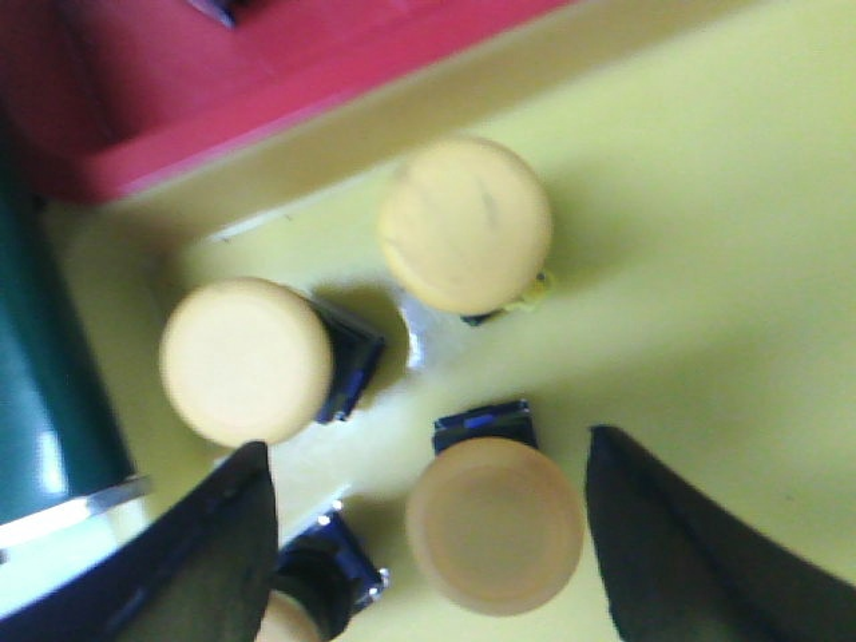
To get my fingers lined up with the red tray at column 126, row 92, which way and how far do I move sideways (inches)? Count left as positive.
4.2

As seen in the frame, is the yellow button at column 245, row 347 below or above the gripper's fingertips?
Above.

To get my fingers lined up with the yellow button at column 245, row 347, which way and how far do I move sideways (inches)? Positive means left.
1.7

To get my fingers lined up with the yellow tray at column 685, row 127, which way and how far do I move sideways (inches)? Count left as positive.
-3.1

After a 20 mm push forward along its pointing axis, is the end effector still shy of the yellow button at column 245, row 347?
Yes.

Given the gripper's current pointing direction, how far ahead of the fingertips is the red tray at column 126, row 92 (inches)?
5.6

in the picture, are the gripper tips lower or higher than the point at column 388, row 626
Higher.

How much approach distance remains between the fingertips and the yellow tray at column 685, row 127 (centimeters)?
11.8

